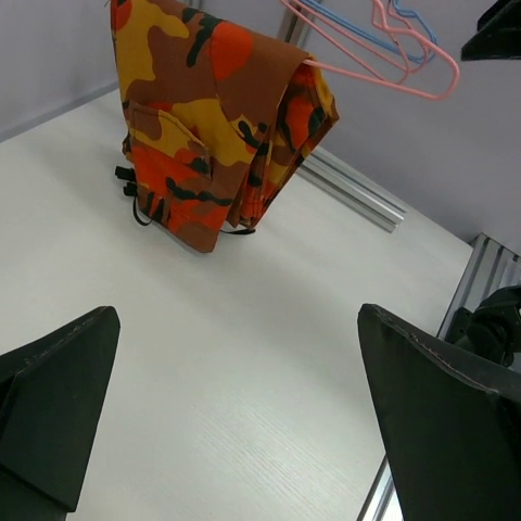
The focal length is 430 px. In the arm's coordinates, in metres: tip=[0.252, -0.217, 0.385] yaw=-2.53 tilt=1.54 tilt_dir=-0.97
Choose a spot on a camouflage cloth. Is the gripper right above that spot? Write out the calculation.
Camouflage cloth: pixel (226, 109)
Where the gripper would land: (159, 497)
Offset right in the picture ≈ 0.016 m
Offset up in the picture ≈ 0.338 m
Picture right, in the arm's axes = (cos(yaw), sin(yaw)) = (cos(-2.53), sin(-2.53)) = (-0.819, -0.574)
Picture up, in the arm's axes = (-sin(yaw), cos(yaw)) = (0.574, -0.819)
Move = offset right × picture right + offset up × picture up = 0.016 × (-0.819, -0.574) + 0.338 × (0.574, -0.819) = (0.181, -0.286) m
Goal = tip + move = (0.252, -0.217) + (0.181, -0.286) = (0.433, -0.503) m
Length of the move = √(0.181² + (-0.286)²) = 0.338 m
Lined up (within 0.02 m)? 0.338 ≥ 0.02, so no
